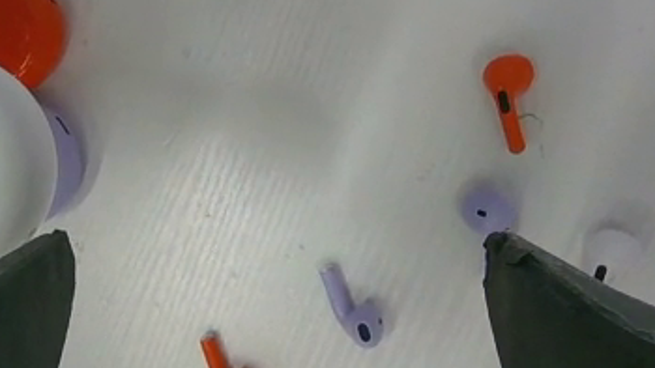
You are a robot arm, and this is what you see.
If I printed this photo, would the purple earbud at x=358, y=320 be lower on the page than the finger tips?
yes
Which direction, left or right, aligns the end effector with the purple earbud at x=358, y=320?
right
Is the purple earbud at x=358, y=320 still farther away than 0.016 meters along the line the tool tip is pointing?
yes
